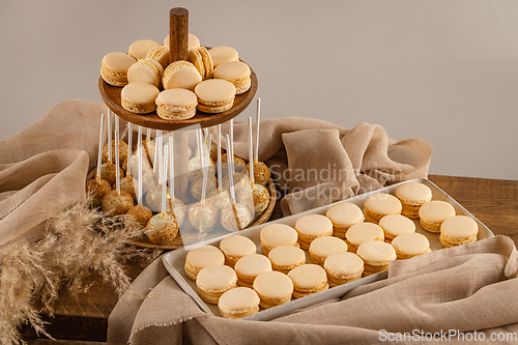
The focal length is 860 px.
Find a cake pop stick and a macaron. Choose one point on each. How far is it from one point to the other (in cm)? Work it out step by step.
Cake pop stick: pixel (140, 166), depth ≈ 108.5 cm
Macaron: pixel (238, 303), depth ≈ 94.7 cm
Offset across the image ≈ 19.8 cm
Depth offset = 108.5 - 94.7 = 13.8 cm
Total distance = √(offset across the image² + depth offset²) = √(19.8² + 13.8²) = 24.1 cm
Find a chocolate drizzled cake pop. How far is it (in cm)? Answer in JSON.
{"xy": [163, 219], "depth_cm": 104.7}
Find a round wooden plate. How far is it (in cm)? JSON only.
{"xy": [173, 124], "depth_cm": 97.0}
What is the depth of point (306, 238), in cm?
105.9
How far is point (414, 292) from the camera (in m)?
0.955
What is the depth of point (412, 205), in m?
1.114
